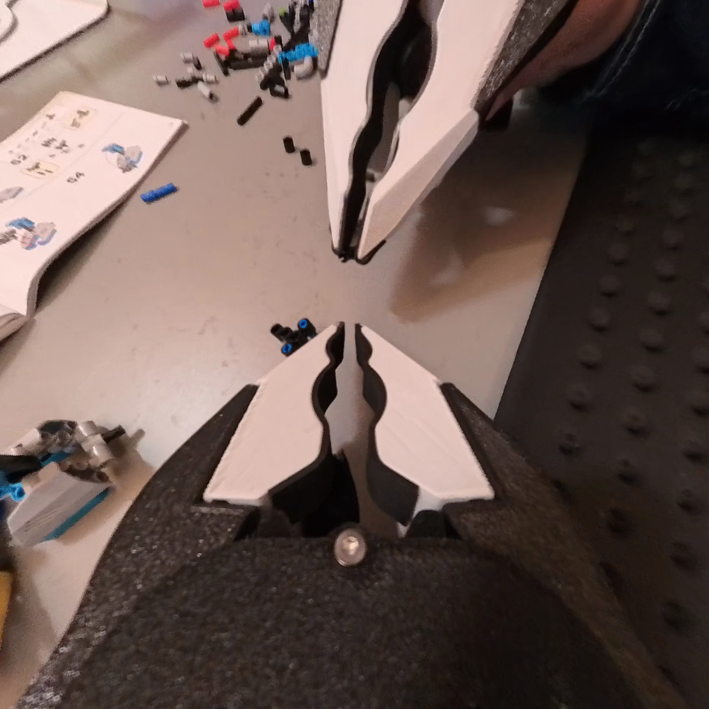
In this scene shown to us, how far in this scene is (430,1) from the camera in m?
0.114

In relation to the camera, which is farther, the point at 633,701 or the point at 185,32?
the point at 185,32

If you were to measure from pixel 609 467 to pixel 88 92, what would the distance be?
45.5cm

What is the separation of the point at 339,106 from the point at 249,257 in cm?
10.6

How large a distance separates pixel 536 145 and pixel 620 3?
0.288ft

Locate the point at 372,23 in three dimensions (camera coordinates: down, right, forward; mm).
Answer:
(-119, 6, 107)

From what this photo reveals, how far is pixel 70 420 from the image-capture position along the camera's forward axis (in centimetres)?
14.9

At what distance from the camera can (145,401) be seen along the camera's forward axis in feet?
0.538

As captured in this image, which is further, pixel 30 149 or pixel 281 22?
pixel 281 22

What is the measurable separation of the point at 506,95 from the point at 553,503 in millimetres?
162

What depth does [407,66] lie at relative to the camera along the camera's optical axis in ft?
0.399

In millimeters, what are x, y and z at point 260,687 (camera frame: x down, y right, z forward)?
(42, -12, 38)

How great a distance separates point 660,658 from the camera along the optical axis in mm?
105

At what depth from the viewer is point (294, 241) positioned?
0.648ft

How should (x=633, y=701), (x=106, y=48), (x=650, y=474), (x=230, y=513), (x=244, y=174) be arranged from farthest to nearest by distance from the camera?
(x=106, y=48) > (x=244, y=174) > (x=650, y=474) > (x=230, y=513) > (x=633, y=701)

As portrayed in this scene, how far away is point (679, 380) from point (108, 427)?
0.285 m

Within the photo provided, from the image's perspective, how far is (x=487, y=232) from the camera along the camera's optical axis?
0.636 feet

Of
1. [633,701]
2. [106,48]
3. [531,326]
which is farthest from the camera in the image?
[106,48]

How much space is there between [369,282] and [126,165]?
0.208m

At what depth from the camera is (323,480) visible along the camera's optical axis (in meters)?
0.072

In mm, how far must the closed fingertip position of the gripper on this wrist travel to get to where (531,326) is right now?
97

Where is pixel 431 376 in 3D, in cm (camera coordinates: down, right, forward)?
(0.7, 2.5, 9.9)

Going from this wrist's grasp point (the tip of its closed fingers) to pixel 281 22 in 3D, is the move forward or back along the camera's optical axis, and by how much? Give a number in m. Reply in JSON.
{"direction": "forward", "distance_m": 0.130}

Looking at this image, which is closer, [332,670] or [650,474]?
[332,670]

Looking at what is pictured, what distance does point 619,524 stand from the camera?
0.392ft

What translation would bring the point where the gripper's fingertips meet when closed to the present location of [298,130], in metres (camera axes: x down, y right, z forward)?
(-0.160, -0.043, 0.080)

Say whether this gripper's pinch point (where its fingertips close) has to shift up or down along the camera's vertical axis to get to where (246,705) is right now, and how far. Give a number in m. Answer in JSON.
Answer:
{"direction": "down", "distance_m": 0.058}
